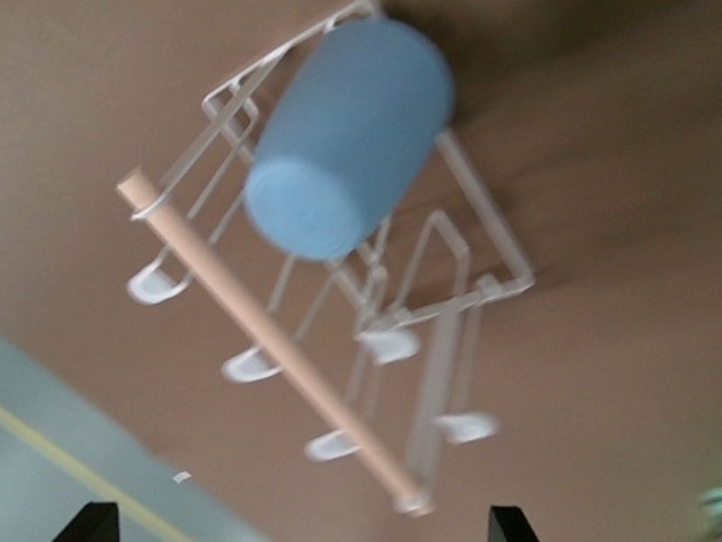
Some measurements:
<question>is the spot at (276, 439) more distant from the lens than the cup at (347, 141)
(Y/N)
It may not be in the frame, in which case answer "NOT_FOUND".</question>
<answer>Y</answer>
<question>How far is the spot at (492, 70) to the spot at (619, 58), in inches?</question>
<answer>2.6</answer>
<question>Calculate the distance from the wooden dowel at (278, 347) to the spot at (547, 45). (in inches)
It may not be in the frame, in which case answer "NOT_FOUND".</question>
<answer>8.5</answer>
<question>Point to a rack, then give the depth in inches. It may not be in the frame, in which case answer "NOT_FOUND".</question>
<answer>(447, 315), 18.6 inches</answer>
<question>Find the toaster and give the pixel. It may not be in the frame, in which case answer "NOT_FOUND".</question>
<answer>NOT_FOUND</answer>
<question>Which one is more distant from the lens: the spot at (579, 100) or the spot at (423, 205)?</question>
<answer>spot at (423, 205)</answer>
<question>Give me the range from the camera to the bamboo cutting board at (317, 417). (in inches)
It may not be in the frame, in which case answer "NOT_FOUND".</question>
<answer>NOT_FOUND</answer>
